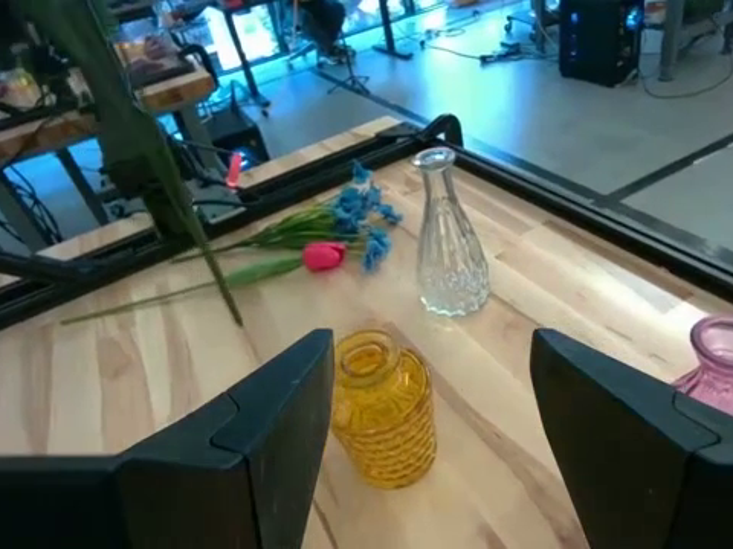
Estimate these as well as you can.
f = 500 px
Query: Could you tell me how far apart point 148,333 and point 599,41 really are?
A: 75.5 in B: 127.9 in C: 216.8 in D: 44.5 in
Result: B
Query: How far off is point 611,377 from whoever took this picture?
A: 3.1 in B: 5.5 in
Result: A
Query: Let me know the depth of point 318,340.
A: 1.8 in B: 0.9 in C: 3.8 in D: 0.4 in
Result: C
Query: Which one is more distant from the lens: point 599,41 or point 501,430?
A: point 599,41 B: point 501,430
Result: A
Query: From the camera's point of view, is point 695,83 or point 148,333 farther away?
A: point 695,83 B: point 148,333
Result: A
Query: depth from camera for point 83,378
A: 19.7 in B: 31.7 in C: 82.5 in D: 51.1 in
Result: A
